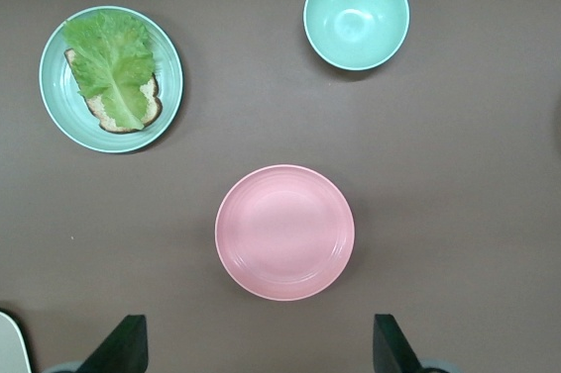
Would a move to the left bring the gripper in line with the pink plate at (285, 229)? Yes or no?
No
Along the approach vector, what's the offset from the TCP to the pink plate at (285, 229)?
About 39.8 centimetres
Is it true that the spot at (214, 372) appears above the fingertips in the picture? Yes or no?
No
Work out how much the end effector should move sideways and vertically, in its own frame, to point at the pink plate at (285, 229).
1.0 centimetres to the right; 4.7 centimetres down
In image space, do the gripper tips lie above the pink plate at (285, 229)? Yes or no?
No
